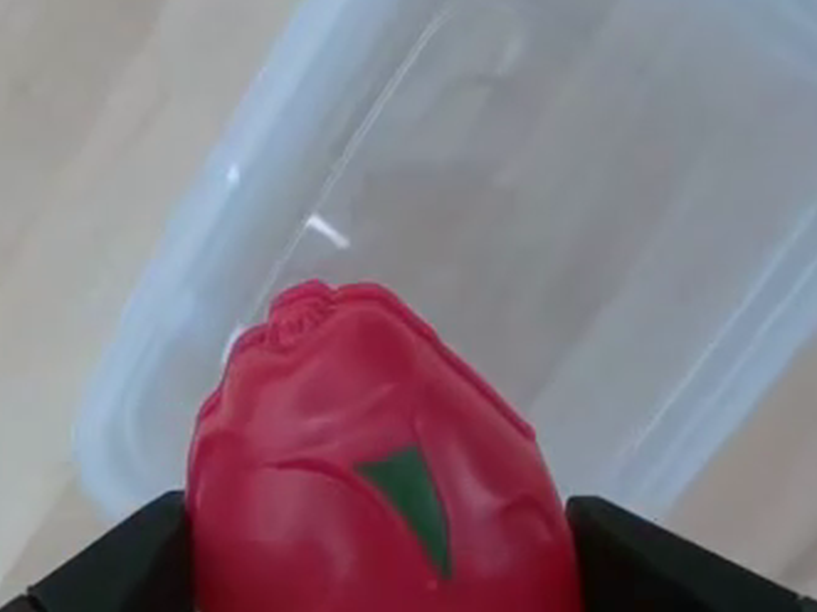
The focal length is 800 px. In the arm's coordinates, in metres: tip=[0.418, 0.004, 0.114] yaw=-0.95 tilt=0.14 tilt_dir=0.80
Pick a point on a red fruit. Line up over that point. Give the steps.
Red fruit: at (381, 536)
Going straight down, the gripper lands at: (398, 539)
Offset right in the image ≈ -0.004 m
Offset up in the image ≈ 0.010 m
Image right, in the arm's axes = (cos(yaw), sin(yaw)) = (cos(-0.95), sin(-0.95)) = (0.582, -0.813)
Image up, in the arm's axes = (-sin(yaw), cos(yaw)) = (0.813, 0.582)
Move = offset right · image right + offset up · image up = -0.004 · (0.582, -0.813) + 0.010 · (0.813, 0.582) = (0.006, 0.009) m
Target = tip + move = (0.418, 0.004) + (0.006, 0.009) = (0.424, 0.013) m
Length of the move = √(0.006² + 0.009²) = 0.011 m
Lined up to begin with (within 0.02 m)? 0.011 < 0.02, so yes
